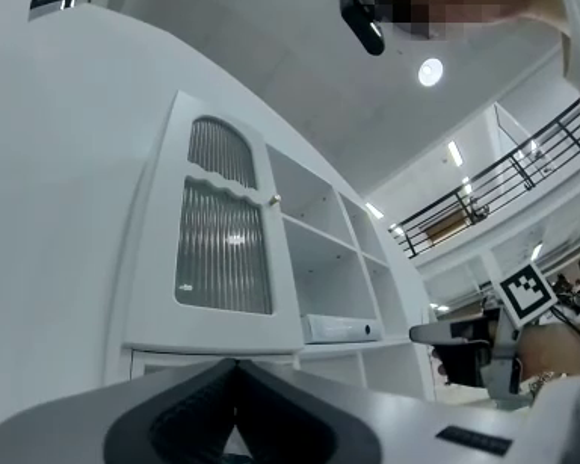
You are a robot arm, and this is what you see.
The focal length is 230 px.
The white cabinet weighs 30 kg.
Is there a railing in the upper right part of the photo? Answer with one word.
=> Yes
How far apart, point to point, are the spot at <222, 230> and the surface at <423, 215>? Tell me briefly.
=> They're about 5.89 m apart.
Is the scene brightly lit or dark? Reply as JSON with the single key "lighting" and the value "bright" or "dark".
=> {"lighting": "bright"}
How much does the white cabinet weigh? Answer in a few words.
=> 30 kg
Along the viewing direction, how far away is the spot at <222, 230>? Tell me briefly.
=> Close to 0.40 m.
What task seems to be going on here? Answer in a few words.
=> Handling a cabinet using hand-held grippers
